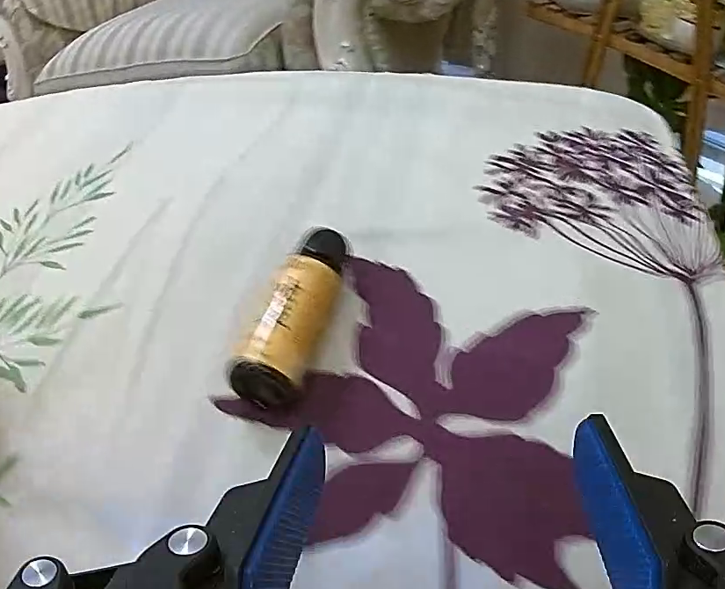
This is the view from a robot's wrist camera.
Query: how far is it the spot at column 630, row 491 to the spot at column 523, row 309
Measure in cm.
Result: It comes to 11.0 cm.
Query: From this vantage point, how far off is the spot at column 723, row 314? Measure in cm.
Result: About 17.5 cm.
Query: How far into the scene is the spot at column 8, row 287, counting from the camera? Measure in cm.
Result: Estimated at 23.4 cm.
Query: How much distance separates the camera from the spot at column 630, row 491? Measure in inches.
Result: Depth: 3.2 in.
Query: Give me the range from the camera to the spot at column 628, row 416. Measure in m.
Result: The camera is 0.150 m from the spot at column 628, row 416.
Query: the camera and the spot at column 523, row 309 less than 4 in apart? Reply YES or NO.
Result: NO.
